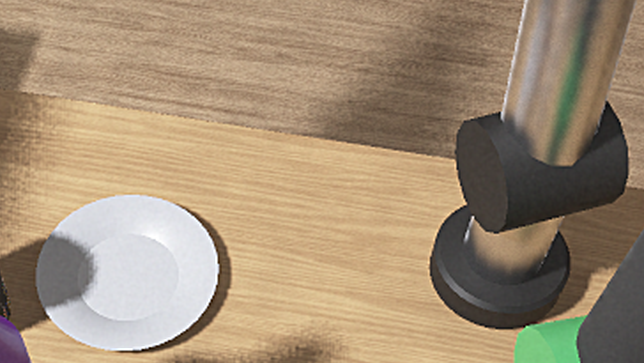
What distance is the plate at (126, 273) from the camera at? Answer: 89.3 cm
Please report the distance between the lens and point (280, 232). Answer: 93.2 cm
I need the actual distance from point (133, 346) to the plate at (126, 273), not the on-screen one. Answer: 7.6 cm
